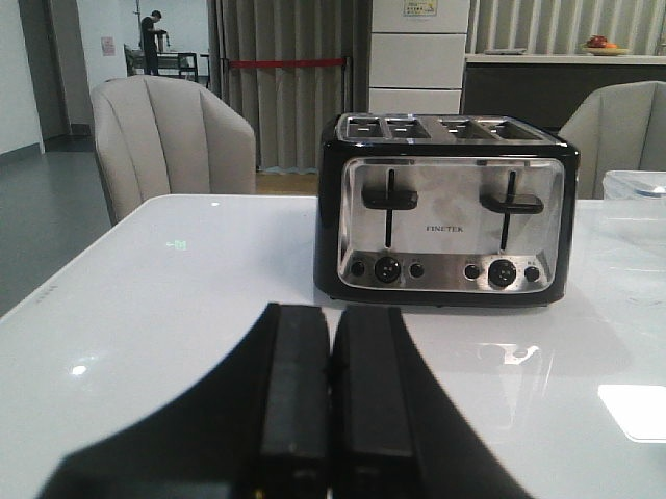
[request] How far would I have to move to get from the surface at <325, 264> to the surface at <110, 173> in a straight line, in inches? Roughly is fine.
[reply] Around 42 inches.
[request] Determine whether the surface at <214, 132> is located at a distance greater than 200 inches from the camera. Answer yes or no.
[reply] no
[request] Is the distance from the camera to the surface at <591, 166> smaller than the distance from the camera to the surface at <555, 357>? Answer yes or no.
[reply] no
